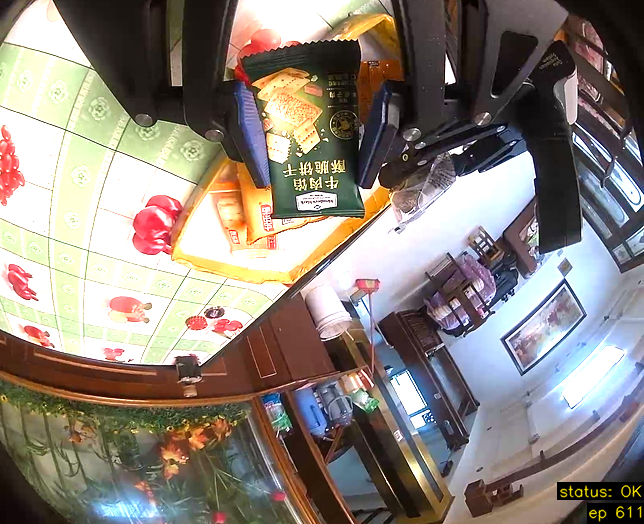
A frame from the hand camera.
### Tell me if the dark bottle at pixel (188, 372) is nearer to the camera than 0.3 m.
no

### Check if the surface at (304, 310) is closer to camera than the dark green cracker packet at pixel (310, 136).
no

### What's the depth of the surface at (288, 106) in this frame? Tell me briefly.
Roughly 0.10 m from the viewpoint.

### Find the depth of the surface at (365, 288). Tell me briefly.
Roughly 2.27 m from the viewpoint.

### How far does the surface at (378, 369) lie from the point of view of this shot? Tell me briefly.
2.06 m or so.

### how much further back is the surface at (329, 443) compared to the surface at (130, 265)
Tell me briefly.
Around 1.20 m deeper.

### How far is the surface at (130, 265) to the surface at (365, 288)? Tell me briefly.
Approximately 2.17 m.

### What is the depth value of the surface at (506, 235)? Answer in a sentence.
It's roughly 3.35 m from the lens.

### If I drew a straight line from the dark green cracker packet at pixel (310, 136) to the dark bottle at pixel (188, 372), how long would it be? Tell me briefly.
Around 0.56 m.

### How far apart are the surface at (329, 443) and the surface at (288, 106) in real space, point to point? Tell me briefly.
2.07 m or so.

